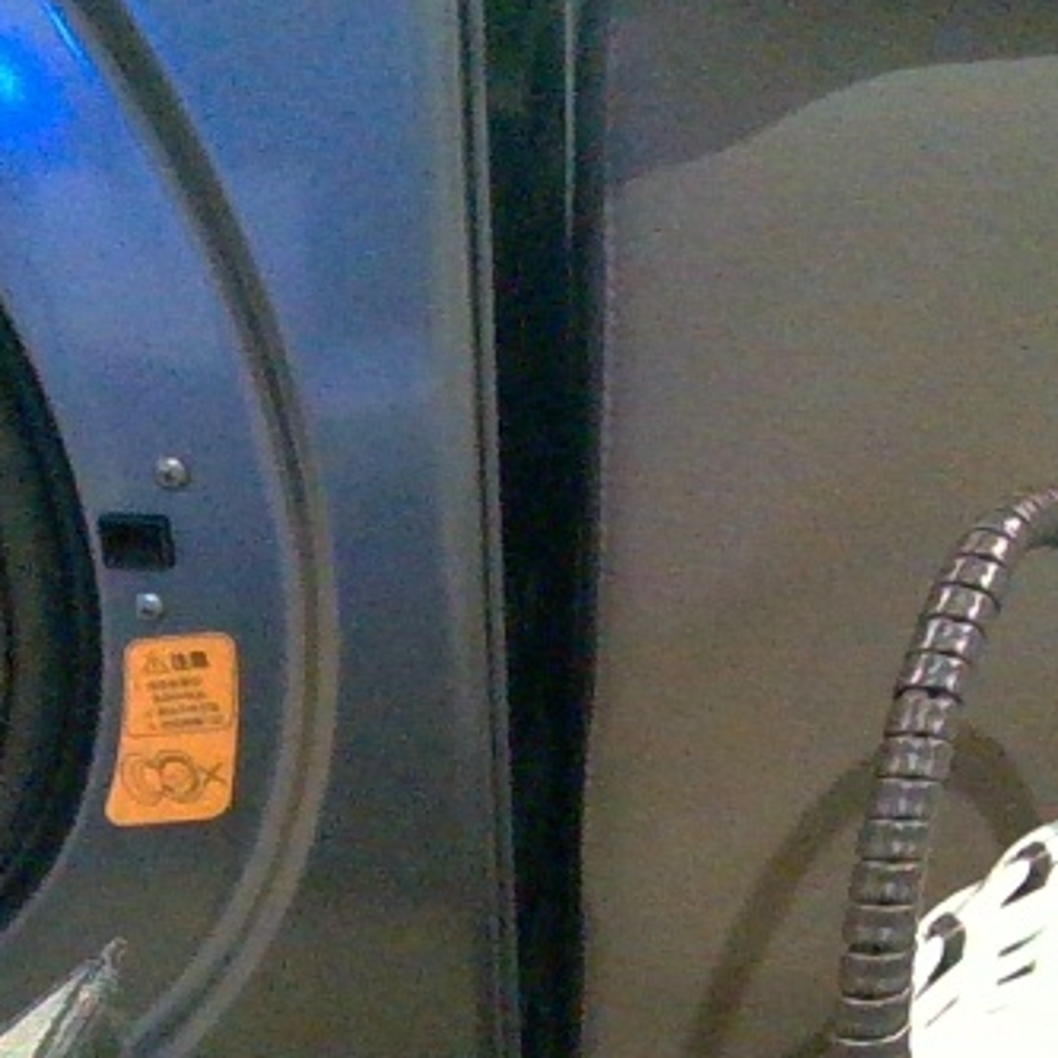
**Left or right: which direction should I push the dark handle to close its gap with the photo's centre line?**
Left

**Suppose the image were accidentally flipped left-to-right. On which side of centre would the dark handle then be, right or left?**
Left

